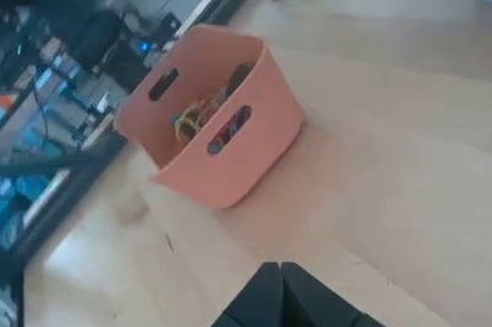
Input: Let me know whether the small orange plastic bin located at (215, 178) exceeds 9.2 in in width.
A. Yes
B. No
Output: B
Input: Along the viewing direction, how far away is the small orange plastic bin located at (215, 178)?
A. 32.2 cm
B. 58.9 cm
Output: A
